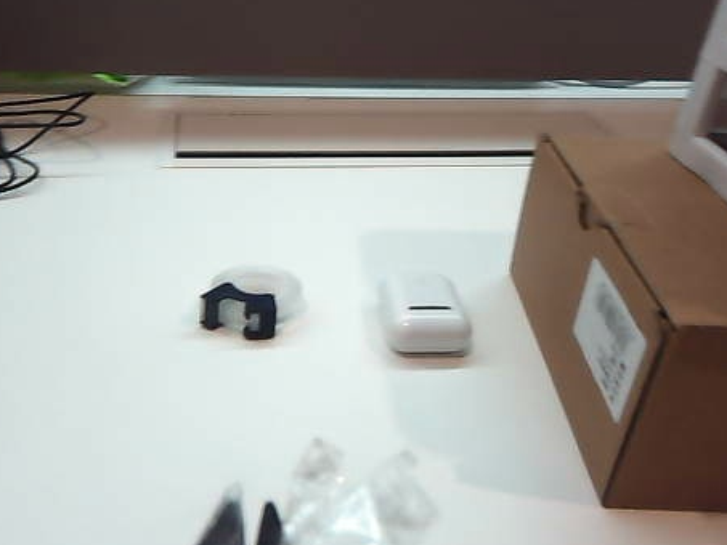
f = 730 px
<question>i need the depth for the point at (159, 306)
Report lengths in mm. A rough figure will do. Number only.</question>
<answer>382</answer>
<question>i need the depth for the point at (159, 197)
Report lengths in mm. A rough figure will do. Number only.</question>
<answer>489</answer>
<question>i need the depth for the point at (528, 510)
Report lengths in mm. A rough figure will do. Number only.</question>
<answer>294</answer>
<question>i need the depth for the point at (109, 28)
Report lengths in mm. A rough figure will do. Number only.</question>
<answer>617</answer>
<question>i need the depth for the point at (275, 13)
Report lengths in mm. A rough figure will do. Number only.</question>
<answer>631</answer>
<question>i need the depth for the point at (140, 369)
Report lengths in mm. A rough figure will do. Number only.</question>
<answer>340</answer>
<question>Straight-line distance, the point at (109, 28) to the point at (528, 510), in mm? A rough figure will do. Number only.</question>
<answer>528</answer>
